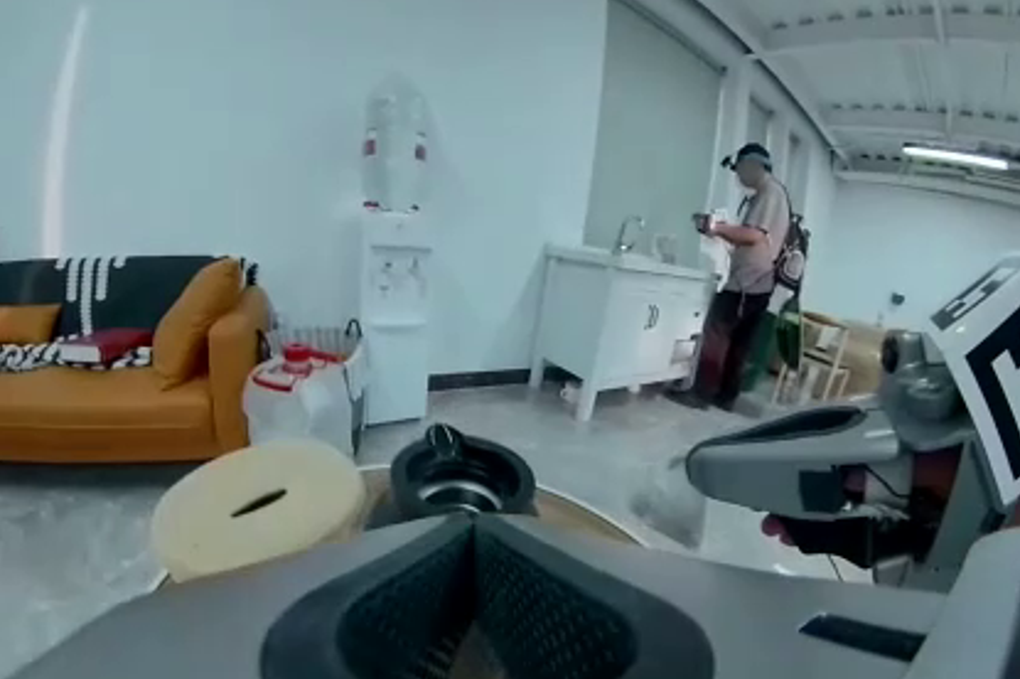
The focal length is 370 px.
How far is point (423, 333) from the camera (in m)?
1.49
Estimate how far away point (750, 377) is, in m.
2.31
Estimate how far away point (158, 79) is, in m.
1.02
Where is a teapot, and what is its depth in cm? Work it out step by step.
Position in the image: (460, 471)
Edge pixels: (389, 475), (526, 465)
Span in the image = √((526 − 389)² + (475 − 465)²) = 137 px
Real span ≈ 9.4 cm
Depth = focal length × real span ÷ span in the image = 370 × 9.4 ÷ 137 = 25.4 cm
